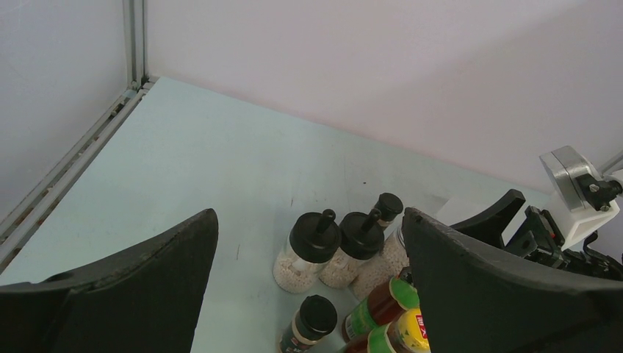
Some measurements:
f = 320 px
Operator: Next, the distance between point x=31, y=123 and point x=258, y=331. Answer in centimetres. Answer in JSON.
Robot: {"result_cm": 41.5}
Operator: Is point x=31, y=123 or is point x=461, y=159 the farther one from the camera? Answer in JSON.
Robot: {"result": "point x=461, y=159"}
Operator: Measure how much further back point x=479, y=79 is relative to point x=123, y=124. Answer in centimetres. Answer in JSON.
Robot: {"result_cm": 13.5}
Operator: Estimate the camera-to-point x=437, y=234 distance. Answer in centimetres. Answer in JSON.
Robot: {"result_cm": 10.9}
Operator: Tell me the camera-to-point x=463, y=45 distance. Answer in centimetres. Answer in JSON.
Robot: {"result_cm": 63.3}
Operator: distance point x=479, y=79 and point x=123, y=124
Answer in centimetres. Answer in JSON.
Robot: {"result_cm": 71.8}
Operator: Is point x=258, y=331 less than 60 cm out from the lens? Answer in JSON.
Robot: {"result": true}
